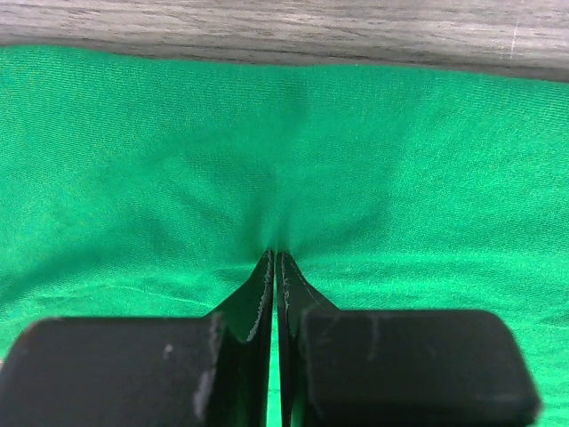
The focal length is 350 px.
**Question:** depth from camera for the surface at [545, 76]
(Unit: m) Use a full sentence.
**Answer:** Measured from the camera, the surface at [545, 76] is 0.10m away.

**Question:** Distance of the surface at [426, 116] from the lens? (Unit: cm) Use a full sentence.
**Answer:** Looking through the camera, the surface at [426, 116] is about 11cm away.

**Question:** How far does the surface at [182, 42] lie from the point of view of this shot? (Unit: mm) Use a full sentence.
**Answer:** The surface at [182, 42] is at a depth of 106mm.

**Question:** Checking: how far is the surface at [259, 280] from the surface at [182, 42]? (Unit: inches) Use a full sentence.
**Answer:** distance from the surface at [259, 280] to the surface at [182, 42] is roughly 3in

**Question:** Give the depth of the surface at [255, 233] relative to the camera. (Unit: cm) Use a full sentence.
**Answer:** The camera sees the surface at [255, 233] at a depth of 14cm.

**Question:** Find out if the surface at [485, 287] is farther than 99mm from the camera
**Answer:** Yes.

